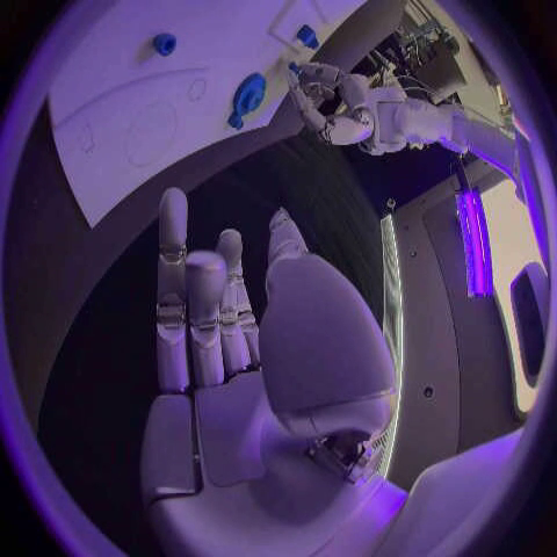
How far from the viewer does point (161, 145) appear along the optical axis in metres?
0.13

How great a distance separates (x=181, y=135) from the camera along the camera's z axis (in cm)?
14.1

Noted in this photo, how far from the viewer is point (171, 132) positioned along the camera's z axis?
0.409ft

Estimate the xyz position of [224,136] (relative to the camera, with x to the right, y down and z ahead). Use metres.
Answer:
(-0.087, -0.196, 0.221)

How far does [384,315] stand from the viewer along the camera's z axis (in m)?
1.74

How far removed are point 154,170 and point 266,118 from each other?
0.27 meters

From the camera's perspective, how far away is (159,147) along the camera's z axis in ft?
0.41

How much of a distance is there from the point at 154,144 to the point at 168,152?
0.03 m

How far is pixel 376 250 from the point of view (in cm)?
199.2

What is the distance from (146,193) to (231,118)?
15.8cm

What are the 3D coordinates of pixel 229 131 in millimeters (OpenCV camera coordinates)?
(-80, -204, 221)

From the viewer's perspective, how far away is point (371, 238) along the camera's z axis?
1955mm

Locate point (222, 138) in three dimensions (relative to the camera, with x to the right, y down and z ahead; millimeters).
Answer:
(-91, -192, 221)

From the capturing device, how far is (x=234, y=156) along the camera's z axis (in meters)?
0.34

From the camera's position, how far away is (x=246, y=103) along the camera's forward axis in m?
0.18
